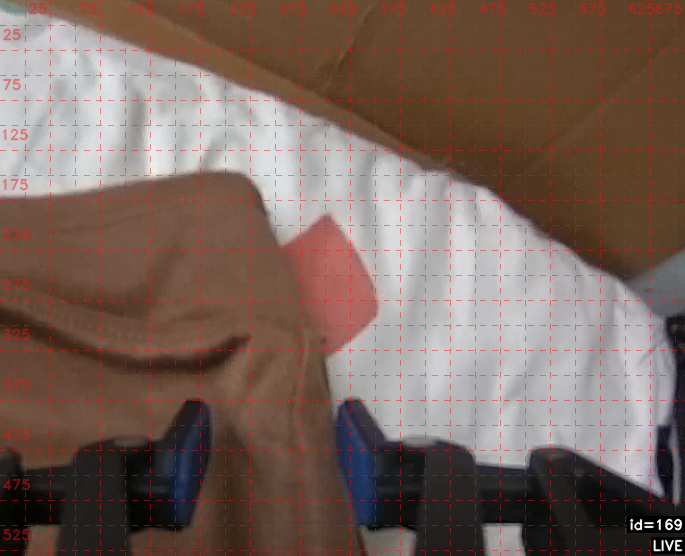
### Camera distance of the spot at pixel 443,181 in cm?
about 31.9 centimetres

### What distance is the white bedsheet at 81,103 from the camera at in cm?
about 24.4 centimetres

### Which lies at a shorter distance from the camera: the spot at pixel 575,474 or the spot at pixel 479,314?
the spot at pixel 575,474

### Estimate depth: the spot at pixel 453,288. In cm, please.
about 28.9 centimetres

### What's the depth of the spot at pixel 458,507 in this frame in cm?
about 8.4 centimetres

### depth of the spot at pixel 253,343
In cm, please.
about 18.8 centimetres

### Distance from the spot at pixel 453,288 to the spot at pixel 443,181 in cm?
about 6.3 centimetres

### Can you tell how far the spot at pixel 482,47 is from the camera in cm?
about 27.8 centimetres

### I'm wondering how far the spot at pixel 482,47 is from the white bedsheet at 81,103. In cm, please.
about 19.2 centimetres

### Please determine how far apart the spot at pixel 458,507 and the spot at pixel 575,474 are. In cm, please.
about 2.3 centimetres

